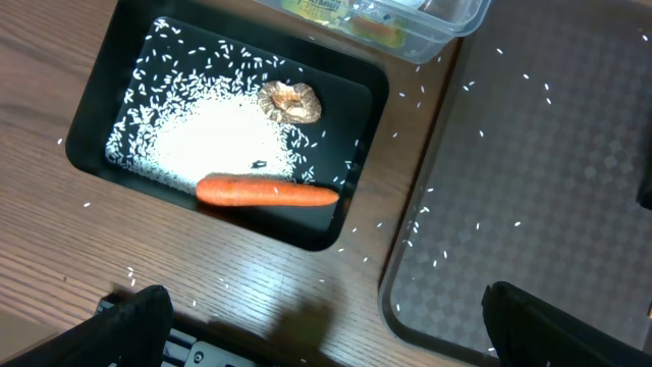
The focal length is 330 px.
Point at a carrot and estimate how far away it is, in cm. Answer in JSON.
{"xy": [225, 192], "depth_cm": 31.9}
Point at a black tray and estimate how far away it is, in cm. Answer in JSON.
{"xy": [347, 81], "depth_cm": 34.9}
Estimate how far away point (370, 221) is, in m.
0.345
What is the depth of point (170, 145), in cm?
34.5
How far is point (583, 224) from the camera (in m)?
0.345
